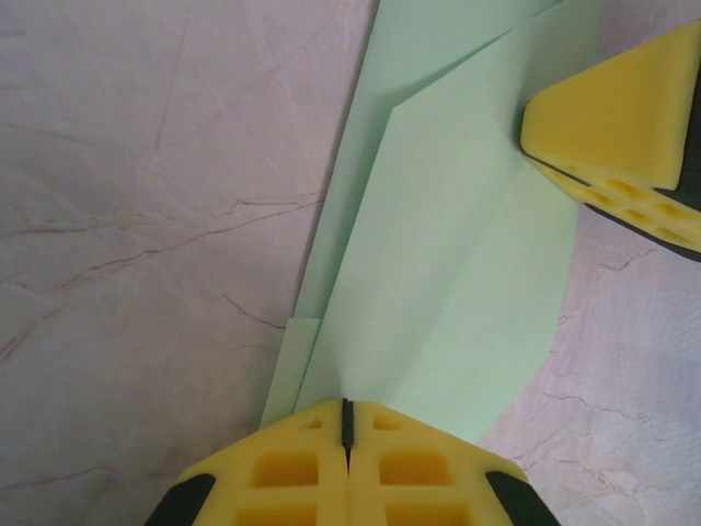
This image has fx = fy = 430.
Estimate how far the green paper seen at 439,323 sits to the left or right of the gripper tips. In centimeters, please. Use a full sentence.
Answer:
The side-to-side move that centers the gripper on the green paper seen at 439,323 is 2.4 centimeters right.
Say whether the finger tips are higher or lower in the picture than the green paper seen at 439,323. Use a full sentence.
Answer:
In the picture, the finger tips appear lower than the green paper seen at 439,323.
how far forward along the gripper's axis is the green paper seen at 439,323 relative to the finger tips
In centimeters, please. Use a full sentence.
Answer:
The approach depth from the fingertips to the green paper seen at 439,323 is about 2.5 centimeters.
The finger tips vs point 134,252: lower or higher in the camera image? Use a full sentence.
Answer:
The finger tips are lower in the camera image.
